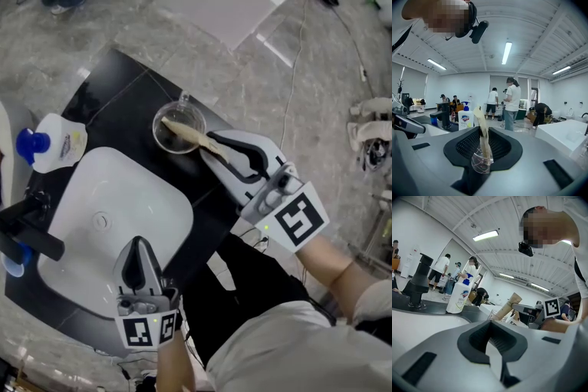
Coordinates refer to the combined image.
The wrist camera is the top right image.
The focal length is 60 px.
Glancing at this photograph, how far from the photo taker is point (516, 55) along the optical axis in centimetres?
185.3

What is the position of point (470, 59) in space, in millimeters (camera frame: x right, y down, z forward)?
(-898, -1895, 2406)

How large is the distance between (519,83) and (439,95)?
5683 millimetres

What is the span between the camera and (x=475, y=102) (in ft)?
11.339

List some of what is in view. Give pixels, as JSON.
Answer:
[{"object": "toothbrush", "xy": [482, 132]}, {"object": "cup", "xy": [483, 162]}]

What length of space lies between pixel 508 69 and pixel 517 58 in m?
0.973

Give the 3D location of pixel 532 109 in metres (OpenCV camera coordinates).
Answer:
(2.189, 0.592, 2.686)

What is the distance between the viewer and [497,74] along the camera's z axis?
3.485 metres

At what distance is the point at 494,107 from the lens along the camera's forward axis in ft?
8.654

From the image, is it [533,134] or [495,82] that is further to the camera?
[495,82]

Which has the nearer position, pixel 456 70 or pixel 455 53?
pixel 455 53

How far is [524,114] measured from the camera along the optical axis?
2.790 metres

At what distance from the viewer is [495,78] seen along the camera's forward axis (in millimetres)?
3561

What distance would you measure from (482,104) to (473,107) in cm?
59.6

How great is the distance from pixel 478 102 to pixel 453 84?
84.64 inches

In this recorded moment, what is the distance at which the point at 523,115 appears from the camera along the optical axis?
2790 millimetres

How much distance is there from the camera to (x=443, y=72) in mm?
3343

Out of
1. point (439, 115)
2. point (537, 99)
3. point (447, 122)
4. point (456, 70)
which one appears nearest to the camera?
point (439, 115)
